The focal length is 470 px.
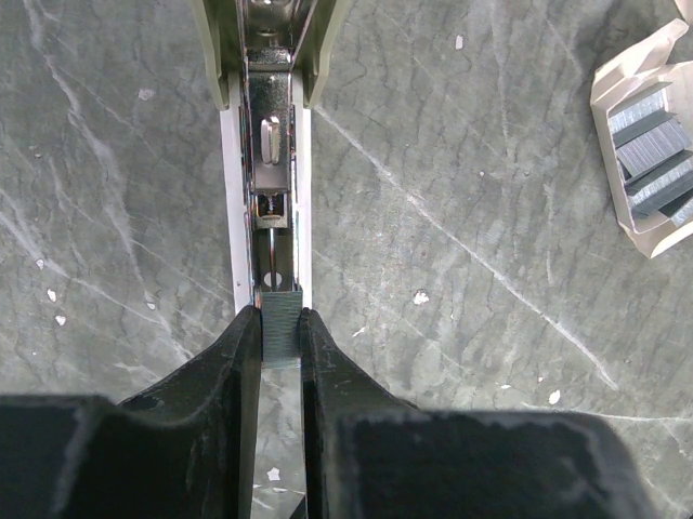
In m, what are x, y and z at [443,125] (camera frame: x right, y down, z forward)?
(0.035, -0.049, 0.175)

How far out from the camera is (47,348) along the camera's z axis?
175 millimetres

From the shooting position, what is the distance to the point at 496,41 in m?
0.168

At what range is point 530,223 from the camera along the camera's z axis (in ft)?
0.650

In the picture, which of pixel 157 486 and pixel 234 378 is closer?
pixel 157 486

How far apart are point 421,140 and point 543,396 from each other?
14.4cm

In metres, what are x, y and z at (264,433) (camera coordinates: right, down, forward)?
(-0.038, 0.080, 0.212)

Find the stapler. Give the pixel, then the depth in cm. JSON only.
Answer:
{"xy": [272, 162], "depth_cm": 12.4}

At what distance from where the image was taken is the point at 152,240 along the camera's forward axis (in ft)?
0.552

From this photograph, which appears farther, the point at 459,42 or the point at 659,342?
the point at 659,342

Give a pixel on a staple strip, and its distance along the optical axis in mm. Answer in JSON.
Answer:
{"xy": [282, 334], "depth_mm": 141}

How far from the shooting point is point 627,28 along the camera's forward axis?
17.6 cm

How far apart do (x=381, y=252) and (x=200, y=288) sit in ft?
0.240

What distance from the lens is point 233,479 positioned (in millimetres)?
77

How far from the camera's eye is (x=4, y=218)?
0.154 metres

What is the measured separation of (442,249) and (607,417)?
5.50 inches

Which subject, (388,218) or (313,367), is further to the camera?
(388,218)

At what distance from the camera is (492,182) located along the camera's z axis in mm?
188

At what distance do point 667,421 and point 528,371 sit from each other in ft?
0.309
